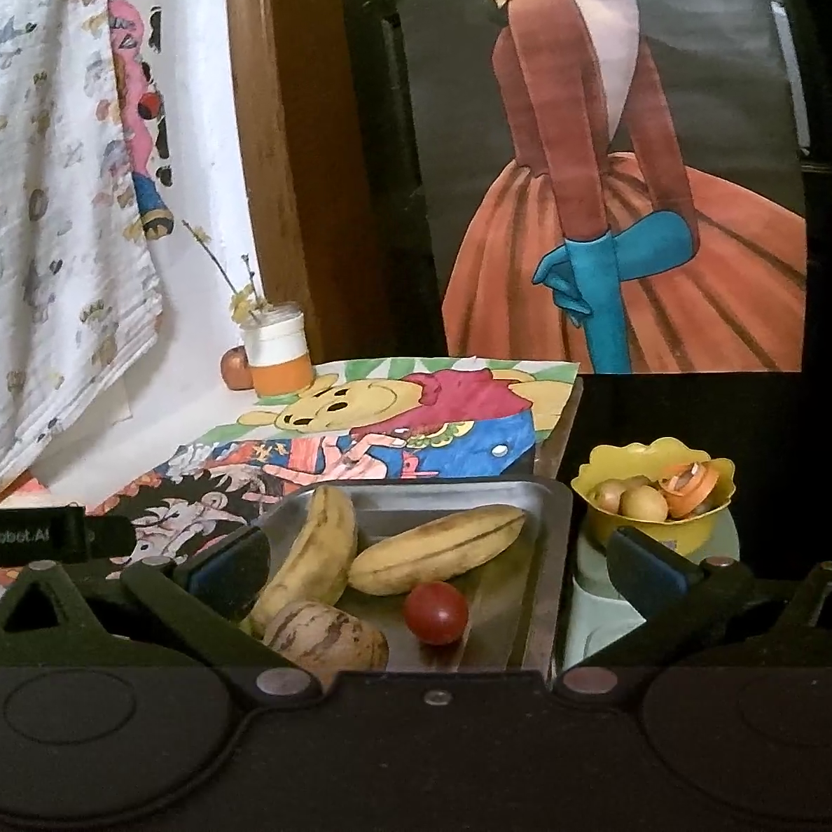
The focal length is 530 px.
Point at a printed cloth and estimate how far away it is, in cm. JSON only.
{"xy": [13, 270], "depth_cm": 37.9}
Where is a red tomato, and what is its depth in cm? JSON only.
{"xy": [433, 606], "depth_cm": 21.8}
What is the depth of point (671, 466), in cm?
66.6
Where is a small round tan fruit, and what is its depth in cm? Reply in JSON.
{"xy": [643, 504], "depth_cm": 58.9}
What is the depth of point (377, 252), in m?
0.843
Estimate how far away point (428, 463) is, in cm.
37.8
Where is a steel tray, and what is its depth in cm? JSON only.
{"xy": [511, 593], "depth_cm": 24.6}
